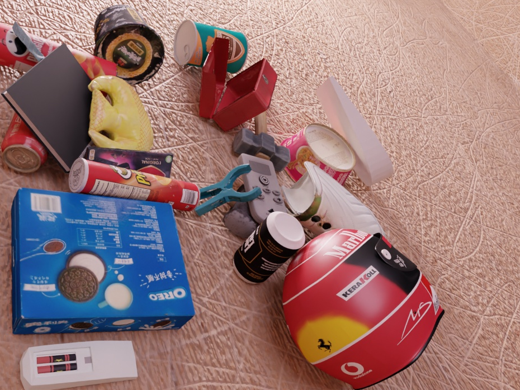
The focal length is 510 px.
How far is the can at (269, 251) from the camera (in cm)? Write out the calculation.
Edges: (239, 276), (296, 219)
Real span parallel to the image plane: about 13.3 cm
Apparent span = sqrt((296 - 239)^2 + (276 - 219)^2) = 81 px
Depth = focal length * real span / apparent span = 510 * 13.3 / 81 = 83.7 cm
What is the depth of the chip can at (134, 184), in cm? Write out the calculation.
Edges: (68, 173), (200, 195)
Real span parallel to the image plane: about 21.2 cm
Apparent span = sqrt((200 - 68)^2 + (195 - 173)^2) = 134 px
Depth = focal length * real span / apparent span = 510 * 21.2 / 134 = 80.7 cm
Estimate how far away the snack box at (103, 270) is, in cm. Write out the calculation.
Edges: (11, 262), (184, 262)
Real span parallel to the image plane: about 24.4 cm
Apparent span = 184 - 11 = 173 px
Depth = focal length * real span / apparent span = 510 * 24.4 / 173 = 71.9 cm
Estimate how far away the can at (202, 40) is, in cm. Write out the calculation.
Edges: (174, 39), (246, 56)
Real span parallel to the image plane: about 17.3 cm
Apparent span = sqrt((246 - 174)^2 + (56 - 39)^2) = 74 px
Depth = focal length * real span / apparent span = 510 * 17.3 / 74 = 119.2 cm
